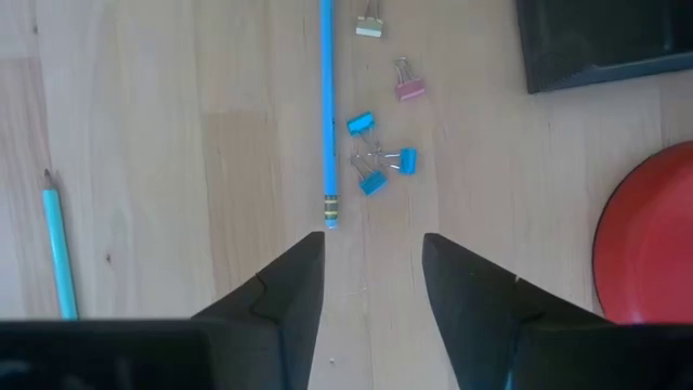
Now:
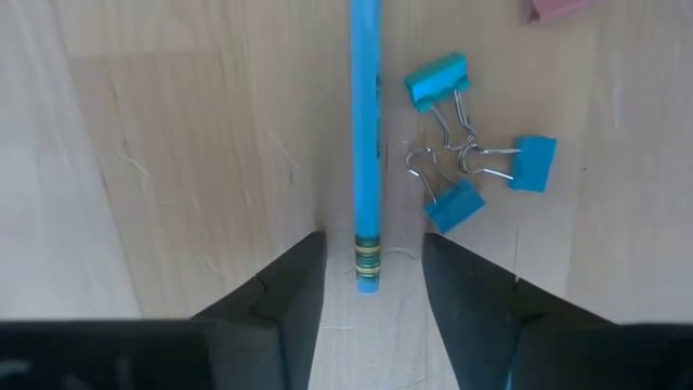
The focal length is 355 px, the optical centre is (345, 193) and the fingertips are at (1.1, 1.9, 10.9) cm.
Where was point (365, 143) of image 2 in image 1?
[327, 149]
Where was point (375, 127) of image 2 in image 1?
[332, 141]
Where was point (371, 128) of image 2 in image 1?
[331, 143]
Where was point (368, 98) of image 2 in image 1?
[329, 129]
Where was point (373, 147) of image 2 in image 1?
[331, 151]
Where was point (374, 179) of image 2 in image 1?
[333, 166]
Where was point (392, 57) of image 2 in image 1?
[340, 112]
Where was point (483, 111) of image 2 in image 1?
[383, 137]
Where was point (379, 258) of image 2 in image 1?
[336, 207]
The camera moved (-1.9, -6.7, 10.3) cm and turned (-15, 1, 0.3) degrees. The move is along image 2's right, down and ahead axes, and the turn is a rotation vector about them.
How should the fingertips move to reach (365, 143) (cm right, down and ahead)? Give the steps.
Match in image 1: (327, 149)
Lens distortion: small
With the camera's turn undone = (327, 149) rotated by (15, -1, -0.3) degrees = (319, 49)
Disparity in y = 49 - 143 = -94 px
Pixels from centre = 49 - 193 = -144 px
Depth = (focal length * move down - pixels from centre * move ahead) / disparity = (355 * (-6.7) - (-144) * 10.3) / (-94) = (-2378.5 - (-1483.2)) / (-94) = -895.3 / (-94) = 9.5 cm
Right of the camera = (x - centre x) * depth / focal length = (365 - 345) * 9.5 / 355 = 0.5 cm
Down from the camera = (y - centre y) * depth / focal length = (143 - 193) * 9.5 / 355 = -1.3 cm
From the fingertips = (right, down, depth) - fingertips = (0.5, -1.3, 9.5) - (1.1, 1.9, 10.9) = (-0.6, -3.2, -1.4) cm
If I closed now, would that point be between the fingertips? no
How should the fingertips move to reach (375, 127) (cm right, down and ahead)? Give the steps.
Match in image 1: (332, 141)
Lens distortion: small
With the camera's turn undone = (332, 141) rotated by (15, -1, -0.3) degrees = (324, 40)
Disparity in y = 40 - 127 = -87 px
Pixels from centre = 40 - 193 = -153 px
Depth = (focal length * move down - pixels from centre * move ahead) / disparity = (355 * (-6.7) - (-153) * 10.3) / (-87) = (-2378.5 - (-1575.9)) / (-87) = -802.6 / (-87) = 9.2 cm
Right of the camera = (x - centre x) * depth / focal length = (375 - 345) * 9.2 / 355 = 0.8 cm
Down from the camera = (y - centre y) * depth / focal length = (127 - 193) * 9.2 / 355 = -1.7 cm
From the fingertips = (right, down, depth) - fingertips = (0.8, -1.7, 9.2) - (1.1, 1.9, 10.9) = (-0.3, -3.6, -1.7) cm
If I closed now, would that point be between the fingertips? no
